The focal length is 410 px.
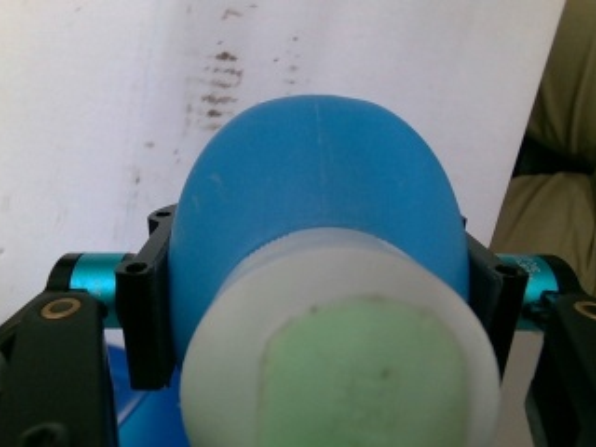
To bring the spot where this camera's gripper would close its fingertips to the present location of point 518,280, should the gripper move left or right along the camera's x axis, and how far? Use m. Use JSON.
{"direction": "right", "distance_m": 0.043}

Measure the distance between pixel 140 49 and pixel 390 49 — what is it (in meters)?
0.198

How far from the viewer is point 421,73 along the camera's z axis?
316 mm

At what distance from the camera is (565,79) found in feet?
1.428

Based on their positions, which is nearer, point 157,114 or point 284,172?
point 284,172

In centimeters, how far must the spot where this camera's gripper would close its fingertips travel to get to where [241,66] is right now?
24.9

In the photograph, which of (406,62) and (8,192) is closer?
(406,62)

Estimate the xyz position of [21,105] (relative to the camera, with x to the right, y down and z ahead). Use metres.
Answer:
(-0.239, -0.102, 0.329)

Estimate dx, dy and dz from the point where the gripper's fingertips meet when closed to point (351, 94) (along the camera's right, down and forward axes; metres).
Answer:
(0.040, -0.109, 0.206)

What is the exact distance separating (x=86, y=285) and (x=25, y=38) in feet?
1.129

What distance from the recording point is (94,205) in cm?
33.9

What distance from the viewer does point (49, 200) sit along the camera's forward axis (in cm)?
34.0

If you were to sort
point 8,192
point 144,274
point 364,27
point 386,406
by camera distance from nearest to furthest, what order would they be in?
point 386,406 < point 144,274 < point 364,27 < point 8,192

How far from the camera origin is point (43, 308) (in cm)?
7.1

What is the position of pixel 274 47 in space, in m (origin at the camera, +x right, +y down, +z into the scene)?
(-0.019, -0.138, 0.316)

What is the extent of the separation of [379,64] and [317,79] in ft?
0.157

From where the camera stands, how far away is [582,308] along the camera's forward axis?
7.8 centimetres

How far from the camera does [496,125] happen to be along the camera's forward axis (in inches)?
12.59

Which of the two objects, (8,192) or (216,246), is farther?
(8,192)

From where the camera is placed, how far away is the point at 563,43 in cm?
42.1

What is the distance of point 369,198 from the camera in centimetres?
8.3

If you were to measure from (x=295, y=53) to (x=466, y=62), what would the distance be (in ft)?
0.425

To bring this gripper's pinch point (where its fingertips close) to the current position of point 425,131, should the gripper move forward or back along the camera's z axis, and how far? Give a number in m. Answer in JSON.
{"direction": "forward", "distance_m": 0.209}

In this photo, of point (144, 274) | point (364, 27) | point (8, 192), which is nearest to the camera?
point (144, 274)

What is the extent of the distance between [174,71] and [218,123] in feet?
0.183

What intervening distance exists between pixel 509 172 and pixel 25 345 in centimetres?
34.0

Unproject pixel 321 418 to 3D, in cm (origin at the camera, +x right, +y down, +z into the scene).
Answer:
(0.3, 2.7, 5.6)
